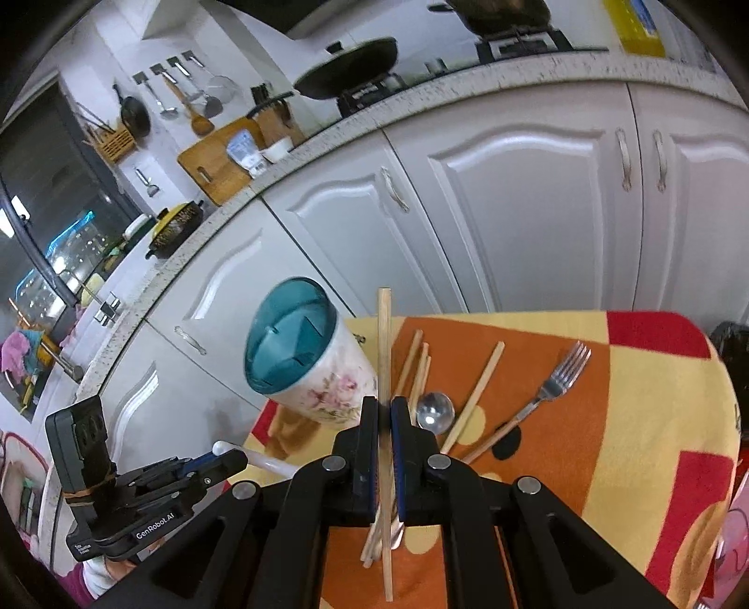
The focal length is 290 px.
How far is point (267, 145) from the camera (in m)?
0.911
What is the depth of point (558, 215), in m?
0.418
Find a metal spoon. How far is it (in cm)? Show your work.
Pixel: (435, 411)
Opposite edges: (417, 403), (453, 421)
Apparent size = √((453 − 417)² + (421 − 403)²) = 40 px
Real size ≈ 3.9 cm
Distance from the camera = focal length × real size / apparent size = 290 × 3.9 / 40 = 28.3 cm
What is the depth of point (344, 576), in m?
0.202
